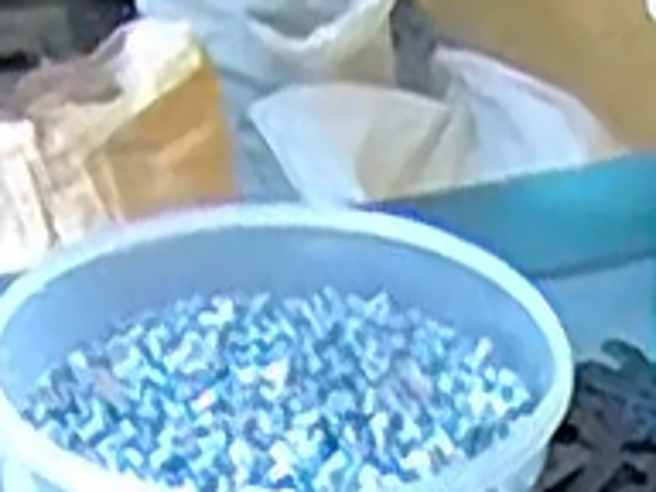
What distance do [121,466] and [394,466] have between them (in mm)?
71

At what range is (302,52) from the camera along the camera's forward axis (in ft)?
7.51

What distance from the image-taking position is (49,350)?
537mm

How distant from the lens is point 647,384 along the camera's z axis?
23.89 inches

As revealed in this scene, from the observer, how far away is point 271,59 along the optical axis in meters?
2.29

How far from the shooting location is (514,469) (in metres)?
0.48

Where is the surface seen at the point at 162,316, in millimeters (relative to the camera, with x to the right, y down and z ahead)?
(-48, 20, 559)

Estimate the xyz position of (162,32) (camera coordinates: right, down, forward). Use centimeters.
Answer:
(-12.5, -16.0, 146.2)

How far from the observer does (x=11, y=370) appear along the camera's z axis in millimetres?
520

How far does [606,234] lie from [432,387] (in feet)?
0.49

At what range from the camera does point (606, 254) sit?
0.65 m

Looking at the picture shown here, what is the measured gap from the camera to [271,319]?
1.827 feet

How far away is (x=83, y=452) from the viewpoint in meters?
0.50

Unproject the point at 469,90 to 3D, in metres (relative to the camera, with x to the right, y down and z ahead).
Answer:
(0.170, -0.187, 2.359)

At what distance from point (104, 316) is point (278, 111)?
1.80 m

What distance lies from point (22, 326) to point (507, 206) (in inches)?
7.88
